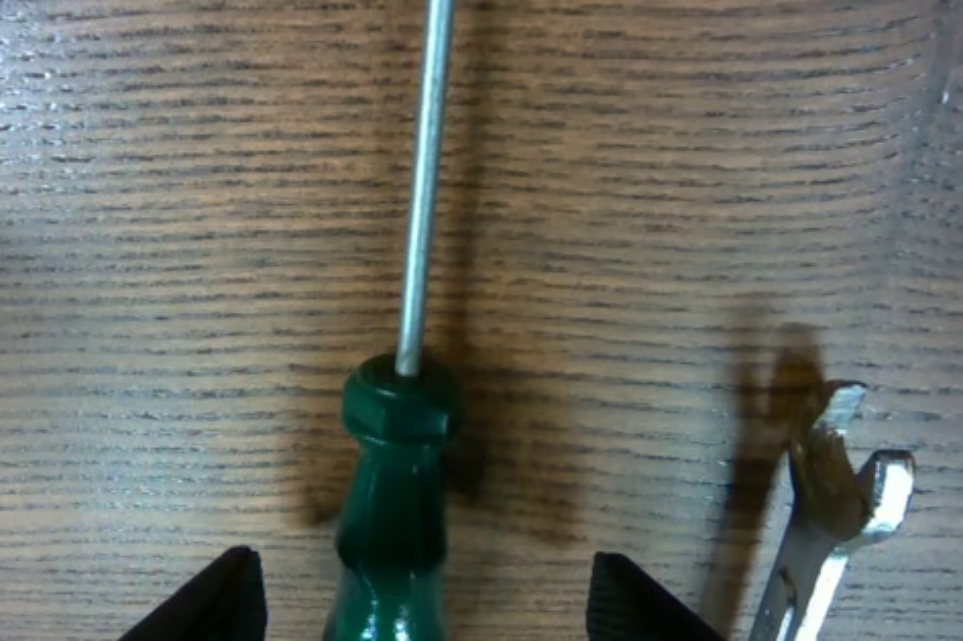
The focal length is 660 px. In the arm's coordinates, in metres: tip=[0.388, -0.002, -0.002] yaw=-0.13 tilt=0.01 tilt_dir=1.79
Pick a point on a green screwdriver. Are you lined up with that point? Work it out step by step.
Green screwdriver: at (391, 556)
Going straight down, the gripper lands at: (426, 581)
Gap right in the picture ≈ -0.004 m
Gap up in the picture ≈ 0.010 m
Picture right, in the arm's axes = (cos(yaw), sin(yaw)) = (cos(-0.13), sin(-0.13)) = (0.992, -0.130)
Picture up, in the arm's axes = (-sin(yaw), cos(yaw)) = (0.130, 0.992)
Move = gap right × picture right + gap up × picture up = -0.004 × (0.992, -0.130) + 0.010 × (0.130, 0.992) = (-0.003, 0.010) m
Target = tip + move = (0.388, -0.002) + (-0.003, 0.010) = (0.385, 0.008) m
Distance to move = √((-0.003)² + 0.010²) = 0.010 m
Lined up (within 0.02 m)? 0.010 < 0.02, so yes
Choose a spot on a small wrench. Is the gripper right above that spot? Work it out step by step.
Small wrench: at (825, 523)
Going straight down, the gripper lands at: (426, 581)
Gap right in the picture ≈ 0.053 m
Gap up in the picture ≈ 0.014 m
Picture right, in the arm's axes = (cos(yaw), sin(yaw)) = (cos(-0.13), sin(-0.13)) = (0.992, -0.130)
Picture up, in the arm's axes = (-sin(yaw), cos(yaw)) = (0.130, 0.992)
Move = gap right × picture right + gap up × picture up = 0.053 × (0.992, -0.130) + 0.014 × (0.130, 0.992) = (0.054, 0.007) m
Target = tip + move = (0.388, -0.002) + (0.054, 0.007) = (0.442, 0.005) m
Distance to move = √(0.054² + 0.007²) = 0.054 m
Lined up (within 0.02 m)? 0.054 ≥ 0.02, so no
